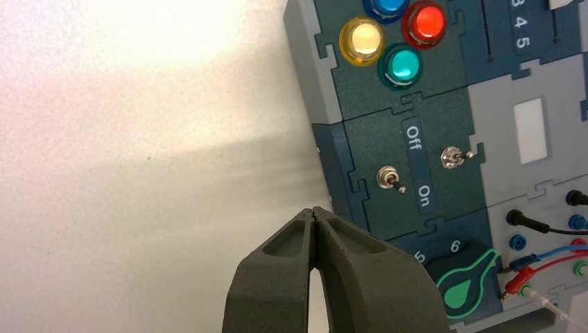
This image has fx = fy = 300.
farther one between the spot at (381,179) and the spot at (179,146): the spot at (179,146)
the spot at (339,171) depth value: 22.9 centimetres
sensor-to-spot at (503,38) distance: 22.3 centimetres
the spot at (141,119) depth from viewpoint: 27.9 centimetres
the spot at (130,227) camera distance: 29.2 centimetres
camera-to-spot at (155,125) distance: 28.1 centimetres
